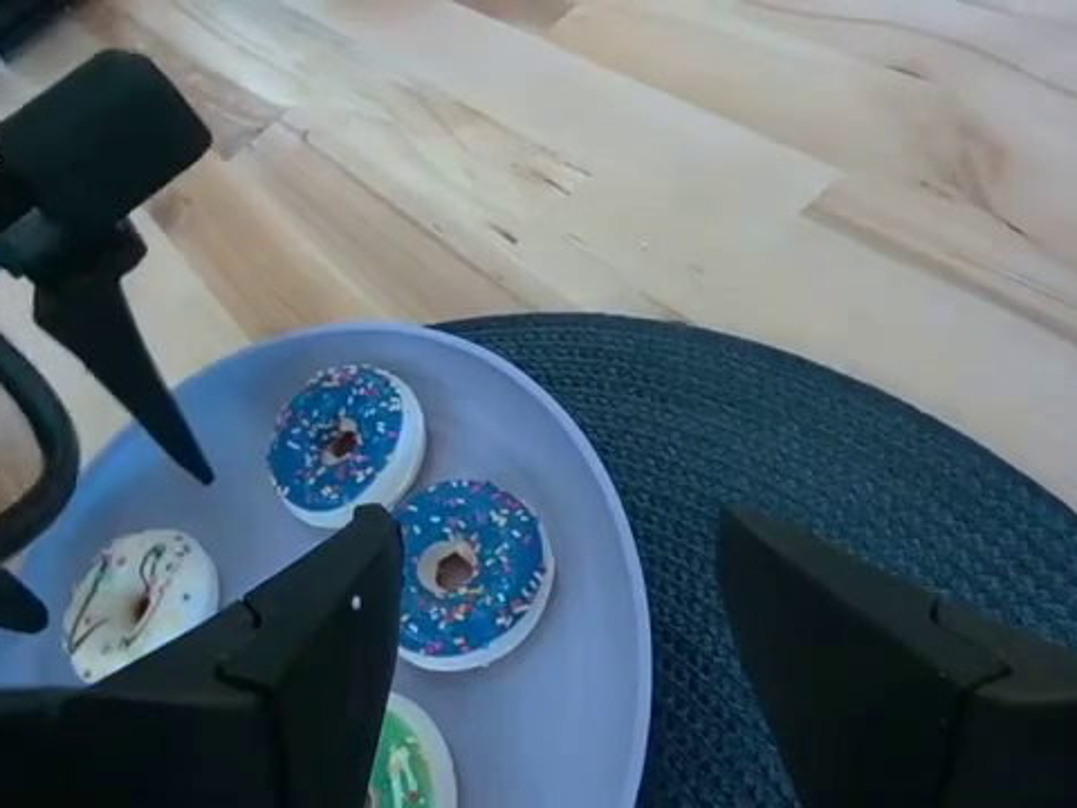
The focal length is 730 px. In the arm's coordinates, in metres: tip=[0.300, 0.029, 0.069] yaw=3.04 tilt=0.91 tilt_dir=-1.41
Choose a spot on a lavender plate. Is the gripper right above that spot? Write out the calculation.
Lavender plate: pixel (541, 717)
Going straight down, the gripper lands at: (624, 616)
Gap right in the image: about -0.022 m
Gap up in the image: about -0.018 m
Image right, in the arm's axes = (cos(yaw), sin(yaw)) = (cos(3.04), sin(3.04)) = (-0.995, 0.101)
Image up, in the arm's axes = (-sin(yaw), cos(yaw)) = (-0.101, -0.995)
Move = gap right * image right + gap up * image up = -0.022 * (-0.995, 0.101) + (-0.018) * (-0.101, -0.995) = (0.024, 0.016) m
New position = tip + move = (0.300, 0.029) + (0.024, 0.016) = (0.324, 0.045) m
Length of the move = sqrt(0.024^2 + 0.016^2) = 0.029 m
Lined up (within 0.02 m)? 0.029 >= 0.02, so no
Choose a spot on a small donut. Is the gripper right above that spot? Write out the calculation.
Small donut: pixel (476, 546)
Going straight down, the gripper lands at: (624, 616)
Gap right in the image: about -0.036 m
Gap up in the image: about 0.020 m
Image right, in the arm's axes = (cos(yaw), sin(yaw)) = (cos(3.04), sin(3.04)) = (-0.995, 0.101)
Image up, in the arm's axes = (-sin(yaw), cos(yaw)) = (-0.101, -0.995)
Move = gap right * image right + gap up * image up = -0.036 * (-0.995, 0.101) + 0.020 * (-0.101, -0.995) = (0.034, -0.024) m
New position = tip + move = (0.300, 0.029) + (0.034, -0.024) = (0.334, 0.005) m
Length of the move = sqrt(0.034^2 + (-0.024)^2) = 0.042 m
Lined up (within 0.02 m)? 0.042 >= 0.02, so no
